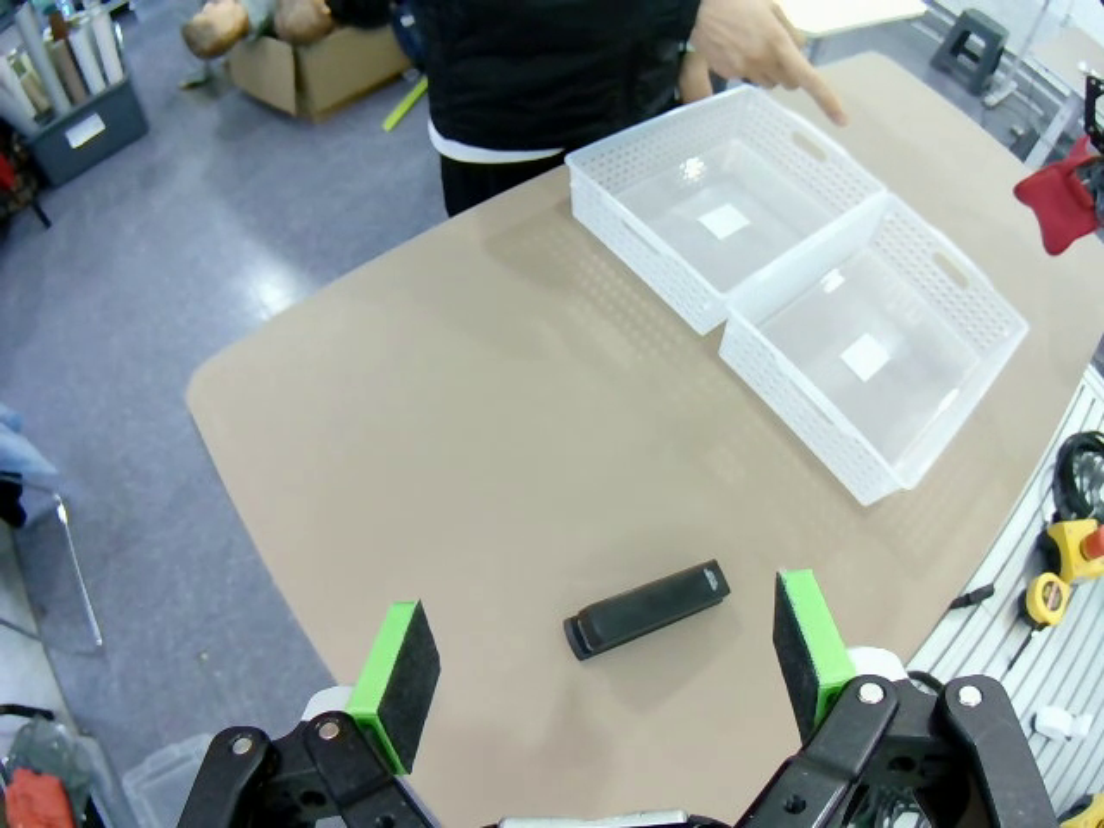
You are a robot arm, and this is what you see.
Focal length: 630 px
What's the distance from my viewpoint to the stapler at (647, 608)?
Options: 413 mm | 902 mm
413 mm
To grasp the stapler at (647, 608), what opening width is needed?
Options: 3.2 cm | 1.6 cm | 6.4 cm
3.2 cm
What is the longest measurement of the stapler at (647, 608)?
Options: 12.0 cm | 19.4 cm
12.0 cm
